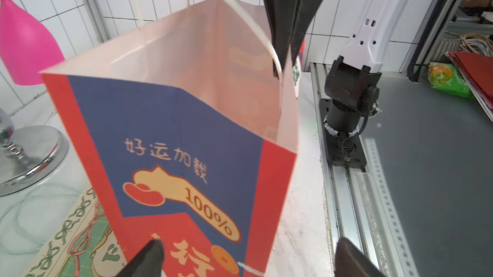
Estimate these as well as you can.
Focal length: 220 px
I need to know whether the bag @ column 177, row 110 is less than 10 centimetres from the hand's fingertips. Yep
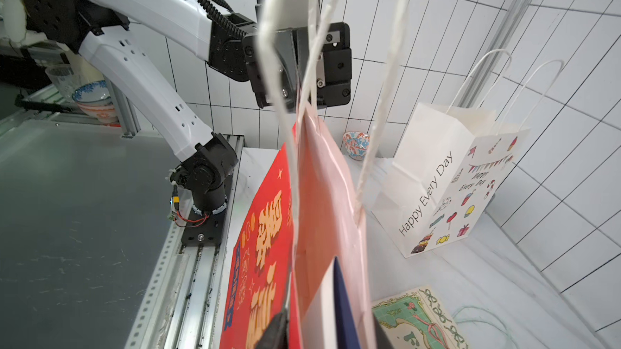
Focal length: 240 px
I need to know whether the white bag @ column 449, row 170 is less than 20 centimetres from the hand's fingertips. Nope
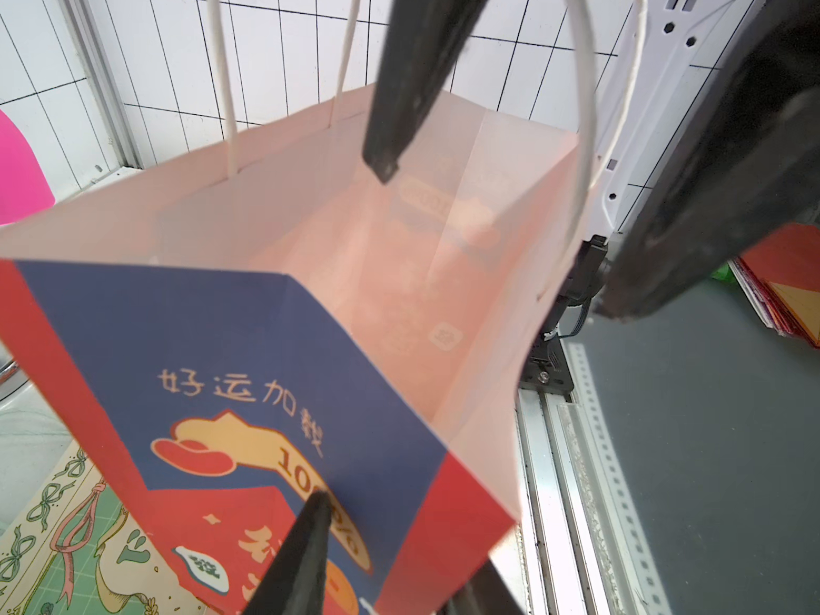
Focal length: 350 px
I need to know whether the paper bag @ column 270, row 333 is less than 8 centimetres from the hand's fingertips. Yep
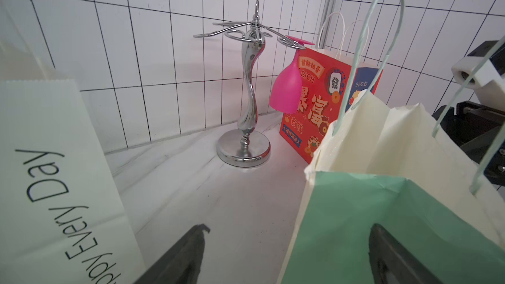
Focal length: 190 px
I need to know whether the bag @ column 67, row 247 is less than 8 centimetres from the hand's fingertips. Nope
